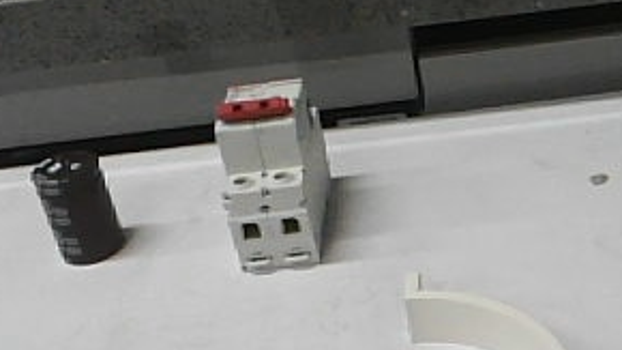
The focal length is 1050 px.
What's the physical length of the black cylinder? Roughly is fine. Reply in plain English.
About 2 inches.
